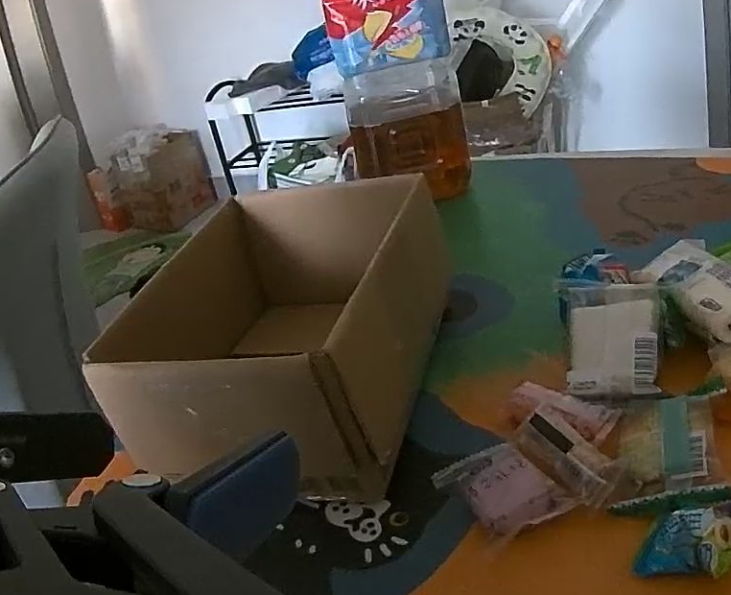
Please report the distance between the lens and the surface at (111, 249).
a. 4.35 metres
b. 1.66 metres
c. 2.69 metres
d. 1.02 metres
c
Is the surface at (540, 145) less than 5 metres from the camera?
a. No
b. Yes
b
Quick one: depth of the surface at (267, 173)?
a. 4.23 metres
b. 2.11 metres
b
the depth at the surface at (37, 422)?
a. 0.68 metres
b. 0.44 metres
c. 0.18 metres
d. 0.28 metres
c
